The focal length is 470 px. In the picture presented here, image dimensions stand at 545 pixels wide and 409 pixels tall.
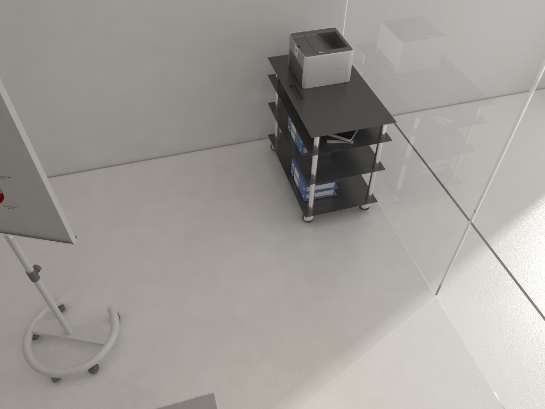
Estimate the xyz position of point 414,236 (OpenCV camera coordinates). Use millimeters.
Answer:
(960, 218, 3196)

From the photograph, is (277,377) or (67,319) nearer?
(277,377)

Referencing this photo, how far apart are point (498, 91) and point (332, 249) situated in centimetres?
158

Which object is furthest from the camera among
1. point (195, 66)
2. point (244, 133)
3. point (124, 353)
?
point (244, 133)

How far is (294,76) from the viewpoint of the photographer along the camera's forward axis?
131 inches

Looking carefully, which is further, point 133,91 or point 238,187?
point 238,187

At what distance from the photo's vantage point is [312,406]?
2596 millimetres

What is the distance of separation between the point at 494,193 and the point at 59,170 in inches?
126

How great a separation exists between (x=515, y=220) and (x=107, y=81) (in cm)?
279

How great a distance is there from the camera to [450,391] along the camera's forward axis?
2.66 metres

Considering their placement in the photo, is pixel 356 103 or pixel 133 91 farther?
pixel 133 91

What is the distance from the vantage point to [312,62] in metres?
3.08

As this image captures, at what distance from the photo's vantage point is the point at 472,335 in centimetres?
275

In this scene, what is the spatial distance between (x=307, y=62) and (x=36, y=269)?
2.01 meters

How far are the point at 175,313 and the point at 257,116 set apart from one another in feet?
6.00

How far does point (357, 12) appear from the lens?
3338 millimetres

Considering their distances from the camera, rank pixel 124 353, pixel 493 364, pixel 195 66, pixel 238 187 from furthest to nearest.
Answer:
1. pixel 238 187
2. pixel 195 66
3. pixel 124 353
4. pixel 493 364

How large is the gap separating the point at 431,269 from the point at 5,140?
250cm

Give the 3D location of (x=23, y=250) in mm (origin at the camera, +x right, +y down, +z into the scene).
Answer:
(-1756, 325, 3331)

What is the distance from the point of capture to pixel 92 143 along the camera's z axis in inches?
147

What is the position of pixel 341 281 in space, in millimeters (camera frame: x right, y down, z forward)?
(465, 518, 3158)

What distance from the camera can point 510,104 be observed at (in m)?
2.08

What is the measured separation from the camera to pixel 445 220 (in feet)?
9.13
